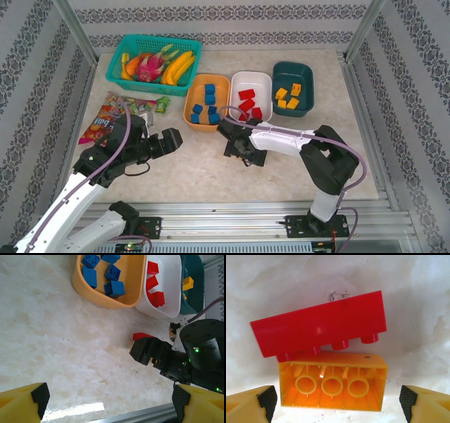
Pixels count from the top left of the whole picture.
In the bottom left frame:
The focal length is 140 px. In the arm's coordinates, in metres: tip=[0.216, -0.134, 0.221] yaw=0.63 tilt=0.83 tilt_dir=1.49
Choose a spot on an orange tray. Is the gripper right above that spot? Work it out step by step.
Orange tray: pixel (105, 302)
Spot straight below the gripper: (47, 369)
Gap right in the picture ≈ 0.100 m
Gap up in the picture ≈ 0.145 m
Picture right, in the arm's axes = (cos(yaw), sin(yaw)) = (cos(0.63), sin(0.63)) = (0.808, 0.589)
Picture up, in the arm's axes = (-sin(yaw), cos(yaw)) = (-0.589, 0.808)
Move = gap right * picture right + gap up * picture up = 0.100 * (0.808, 0.589) + 0.145 * (-0.589, 0.808) = (-0.005, 0.176) m
Goal = tip + move = (0.216, -0.134) + (-0.005, 0.176) = (0.211, 0.042) m
Length of the move = sqrt((-0.005)^2 + 0.176^2) = 0.176 m
Lined up (within 0.02 m)? 0.176 >= 0.02, so no
